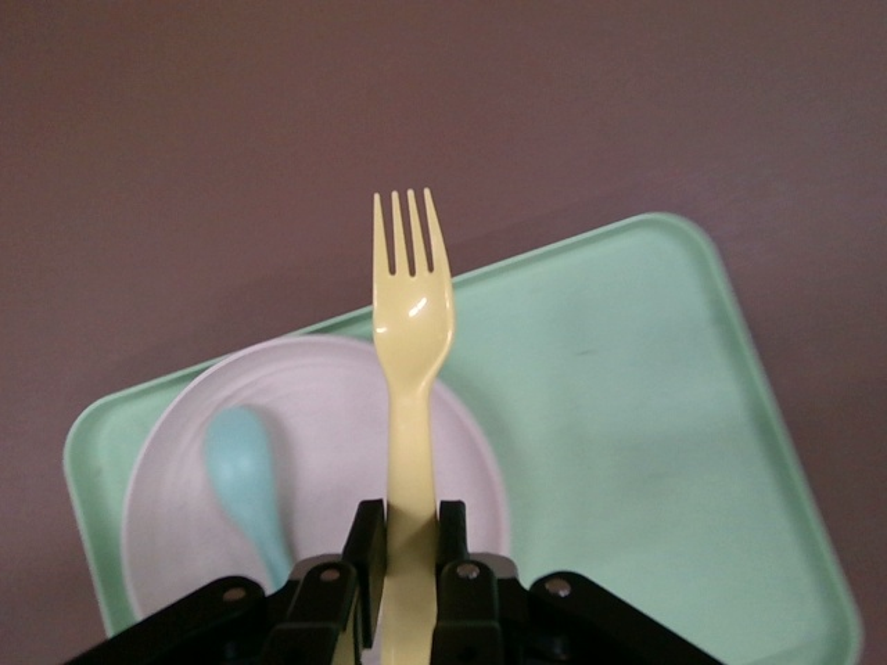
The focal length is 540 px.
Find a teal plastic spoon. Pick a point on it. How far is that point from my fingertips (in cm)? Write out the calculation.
Where the fingertips would meet: at (411, 529), depth ~ 16.4 cm
Teal plastic spoon: at (239, 444), depth ~ 27.4 cm
Forward = object depth - fingertip depth = 27.4 - 16.4 = 11.0 cm
Right of the fingertips ~ -9.6 cm
Down from the fingertips ~ -0.4 cm
Straight-line distance = sqrt(forward**2 + right**2 + down**2) = sqrt(11.0**2 + (-9.6)**2 + (-0.4)**2) = 14.6 cm
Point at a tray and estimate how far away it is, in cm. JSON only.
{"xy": [604, 367], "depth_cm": 29.3}
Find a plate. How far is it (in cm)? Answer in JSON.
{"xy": [315, 387], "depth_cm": 29.1}
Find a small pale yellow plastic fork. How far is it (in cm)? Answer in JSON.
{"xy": [413, 317], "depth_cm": 16.2}
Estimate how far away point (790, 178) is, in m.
0.302
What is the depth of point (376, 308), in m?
0.165
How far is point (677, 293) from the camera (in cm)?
29.5
